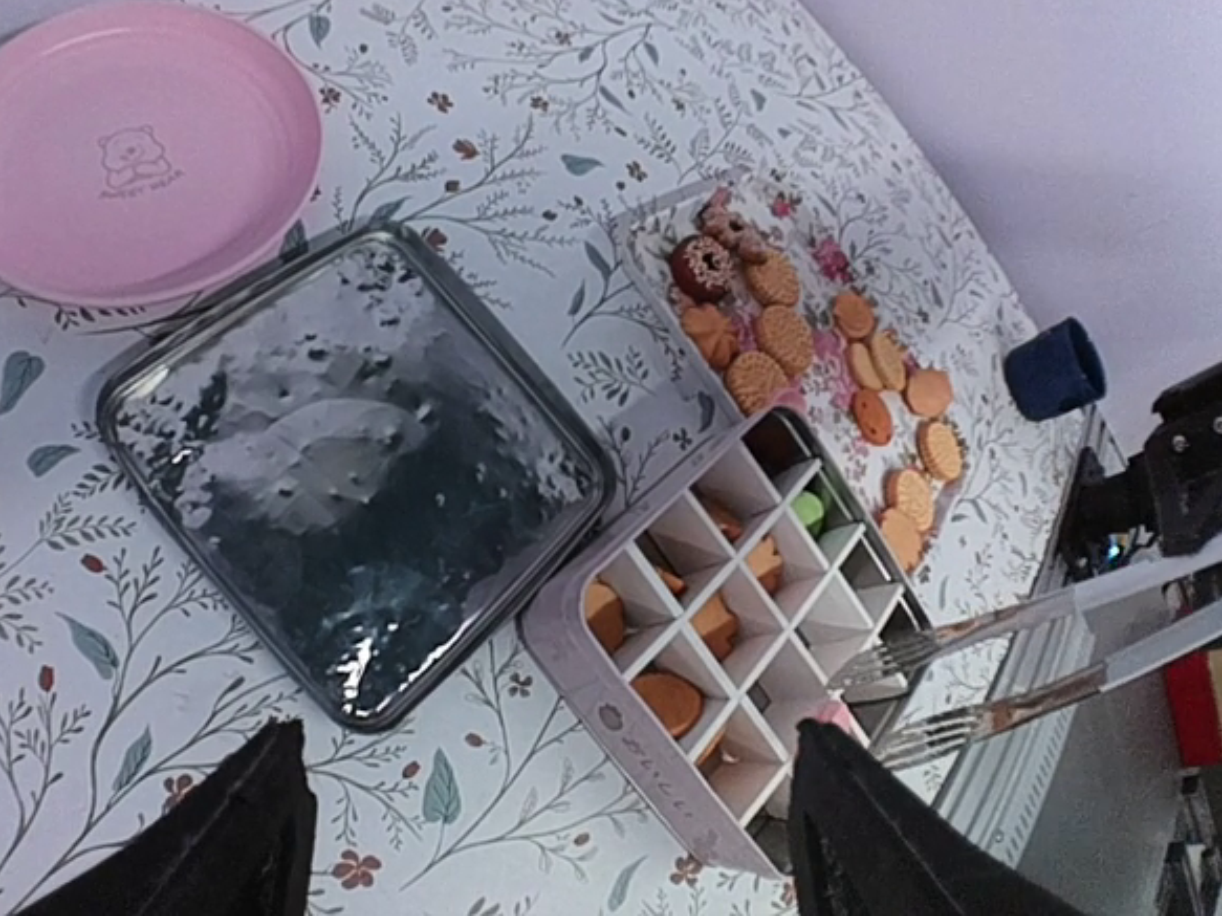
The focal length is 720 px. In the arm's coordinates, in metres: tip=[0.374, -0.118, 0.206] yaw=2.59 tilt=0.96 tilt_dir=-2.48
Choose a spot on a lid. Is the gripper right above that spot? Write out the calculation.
Lid: pixel (357, 453)
Going straight down, the gripper lands at: (327, 722)
Error right in the image ~ 0.005 m
Error up in the image ~ 0.117 m
Image right, in the arm's axes = (cos(yaw), sin(yaw)) = (cos(2.59), sin(2.59)) = (-0.852, 0.524)
Image up, in the arm's axes = (-sin(yaw), cos(yaw)) = (-0.524, -0.852)
Move = error right * image right + error up * image up = 0.005 * (-0.852, 0.524) + 0.117 * (-0.524, -0.852) = (-0.066, -0.097) m
New position = tip + move = (0.374, -0.118) + (-0.066, -0.097) = (0.308, -0.215) m
Length of the move = sqrt((-0.066)**2 + (-0.097)**2) = 0.117 m
Lined up (within 0.02 m)? 0.117 >= 0.02, so no
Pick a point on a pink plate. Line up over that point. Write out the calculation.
Pink plate: pixel (128, 156)
Going straight down, the gripper lands at: (327, 722)
Error right in the image ~ -0.137 m
Error up in the image ~ 0.248 m
Image right, in the arm's axes = (cos(yaw), sin(yaw)) = (cos(2.59), sin(2.59)) = (-0.852, 0.524)
Image up, in the arm's axes = (-sin(yaw), cos(yaw)) = (-0.524, -0.852)
Move = error right * image right + error up * image up = -0.137 * (-0.852, 0.524) + 0.248 * (-0.524, -0.852) = (-0.013, -0.283) m
New position = tip + move = (0.374, -0.118) + (-0.013, -0.283) = (0.361, -0.401) m
Length of the move = sqrt((-0.013)**2 + (-0.283)**2) = 0.283 m
Lined up before moving (within 0.02 m)? 0.283 >= 0.02, so no
